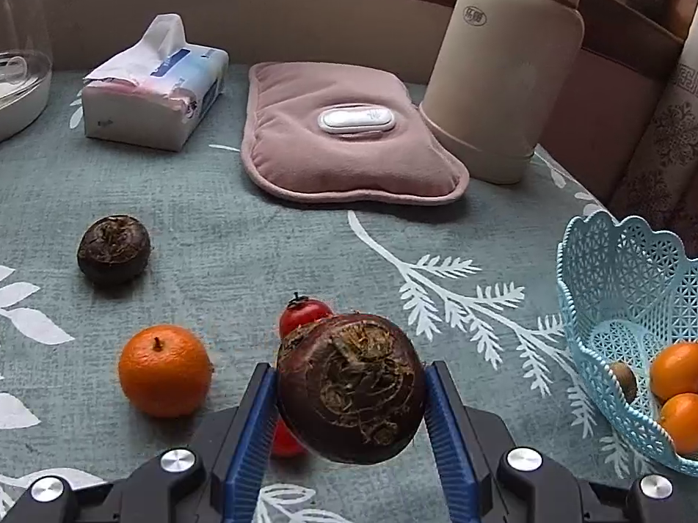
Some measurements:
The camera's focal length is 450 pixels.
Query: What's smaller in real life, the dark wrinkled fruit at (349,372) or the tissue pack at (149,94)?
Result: dark wrinkled fruit
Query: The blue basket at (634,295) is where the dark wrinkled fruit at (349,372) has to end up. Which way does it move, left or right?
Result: right
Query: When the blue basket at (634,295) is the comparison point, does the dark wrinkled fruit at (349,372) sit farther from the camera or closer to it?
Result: closer
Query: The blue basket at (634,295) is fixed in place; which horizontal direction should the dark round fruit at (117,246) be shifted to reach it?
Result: right
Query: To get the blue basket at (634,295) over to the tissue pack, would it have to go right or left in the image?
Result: left
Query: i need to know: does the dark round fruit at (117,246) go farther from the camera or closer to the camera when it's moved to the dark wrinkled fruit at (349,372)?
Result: closer
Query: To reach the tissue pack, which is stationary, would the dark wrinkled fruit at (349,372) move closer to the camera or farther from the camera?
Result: farther
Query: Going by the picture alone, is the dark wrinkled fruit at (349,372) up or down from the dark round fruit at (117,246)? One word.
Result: down
